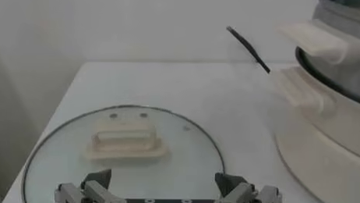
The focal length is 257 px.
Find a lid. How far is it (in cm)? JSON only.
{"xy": [126, 151], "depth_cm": 34.8}
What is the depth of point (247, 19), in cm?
60.1
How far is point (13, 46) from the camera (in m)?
0.628
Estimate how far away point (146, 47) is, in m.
0.637
